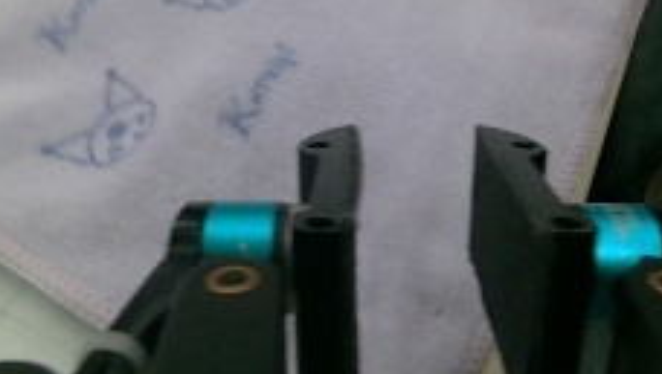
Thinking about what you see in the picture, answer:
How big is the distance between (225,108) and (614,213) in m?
0.119

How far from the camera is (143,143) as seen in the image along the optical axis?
171 millimetres

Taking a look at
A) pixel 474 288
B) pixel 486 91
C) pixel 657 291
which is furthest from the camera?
pixel 486 91

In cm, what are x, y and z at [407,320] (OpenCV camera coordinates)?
(1.8, 3.1, 15.0)

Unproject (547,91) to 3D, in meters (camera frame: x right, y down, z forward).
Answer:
(0.064, -0.029, 0.184)

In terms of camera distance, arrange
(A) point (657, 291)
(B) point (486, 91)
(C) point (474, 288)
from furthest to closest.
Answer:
(B) point (486, 91) → (C) point (474, 288) → (A) point (657, 291)

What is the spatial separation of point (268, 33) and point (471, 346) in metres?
0.108

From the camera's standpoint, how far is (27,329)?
5.77 inches

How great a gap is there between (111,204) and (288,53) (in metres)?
0.067

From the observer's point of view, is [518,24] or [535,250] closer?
[535,250]

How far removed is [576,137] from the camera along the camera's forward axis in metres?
0.175

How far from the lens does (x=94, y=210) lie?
0.161 m

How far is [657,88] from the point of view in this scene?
0.325 meters

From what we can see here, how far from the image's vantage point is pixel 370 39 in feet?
0.628

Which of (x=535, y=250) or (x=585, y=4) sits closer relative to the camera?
(x=535, y=250)

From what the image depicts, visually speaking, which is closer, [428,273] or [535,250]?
[535,250]

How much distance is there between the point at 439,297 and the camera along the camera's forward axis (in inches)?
6.01

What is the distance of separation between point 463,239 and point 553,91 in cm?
5.8

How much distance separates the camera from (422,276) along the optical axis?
155 mm

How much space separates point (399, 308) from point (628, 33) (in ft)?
0.394

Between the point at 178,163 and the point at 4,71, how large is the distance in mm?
60

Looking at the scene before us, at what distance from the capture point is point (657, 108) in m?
0.320

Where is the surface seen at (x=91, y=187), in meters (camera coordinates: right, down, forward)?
(-0.061, 0.000, 0.164)
